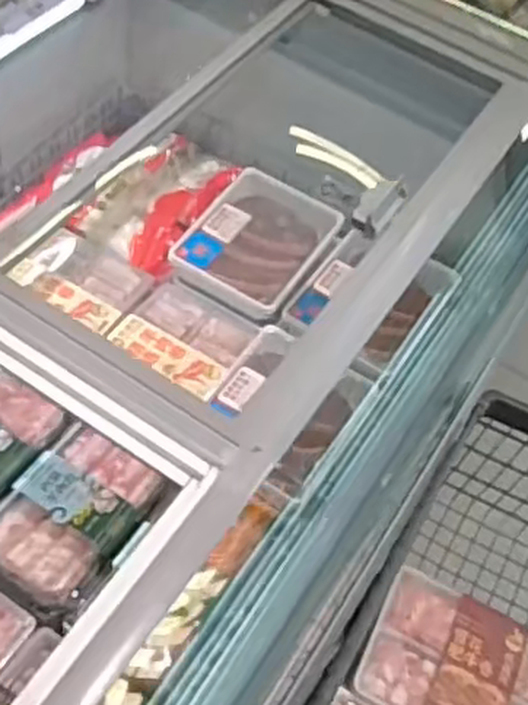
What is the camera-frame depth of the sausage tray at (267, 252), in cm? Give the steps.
Edge pixels: (299, 190), (212, 296)
Physical size across the view ≈ 20.4 cm
Size in pixels = √((299 - 212)² + (296 - 190)²) = 137 px
Focal length ≈ 830 px
Depth = focal length × physical size / size in pixels = 830 × 20.4 / 137 = 123.6 cm
